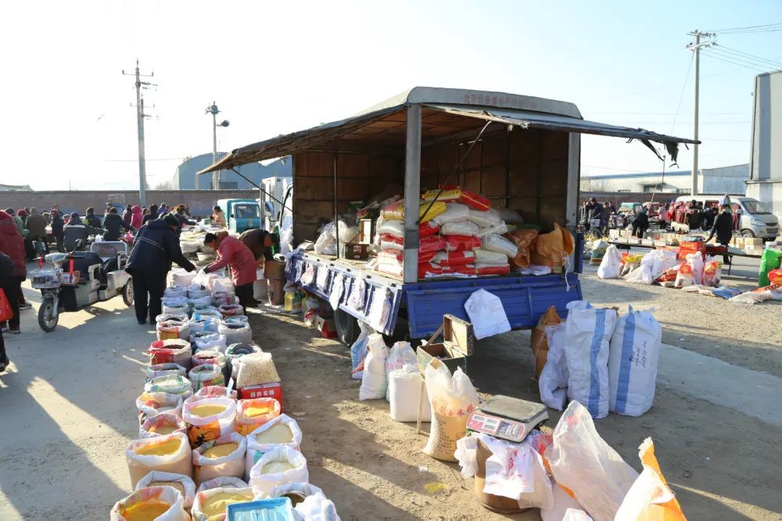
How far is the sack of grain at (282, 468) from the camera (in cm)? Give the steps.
Opposite edges: (248, 481), (307, 462)
Real size ≈ 34.1 cm
Size in the image = √((307 - 248)² + (481 - 462)²) = 62 px
Focal length ≈ 500 px
Distance from the camera = focal length × real size / size in the image = 500 × 34.1 / 62 = 275.0 cm
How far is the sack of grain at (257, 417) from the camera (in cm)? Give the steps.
Opposite edges: (236, 412), (282, 412)
Real size ≈ 32.4 cm
Size in the image = 282 - 236 = 46 px
Distance from the camera = focal length × real size / size in the image = 500 × 32.4 / 46 = 352.2 cm
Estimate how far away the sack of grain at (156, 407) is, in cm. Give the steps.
Opposite edges: (137, 411), (183, 399)
Real size ≈ 33.2 cm
Size in the image = √((183 - 137)² + (411 - 399)²) = 48 px
Distance from the camera = focal length × real size / size in the image = 500 × 33.2 / 48 = 345.8 cm
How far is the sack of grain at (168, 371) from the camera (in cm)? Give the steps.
Opposite edges: (145, 375), (186, 369)
Real size ≈ 34.5 cm
Size in the image = √((186 - 145)² + (375 - 369)²) = 41 px
Distance from the camera = focal length × real size / size in the image = 500 × 34.5 / 41 = 420.7 cm
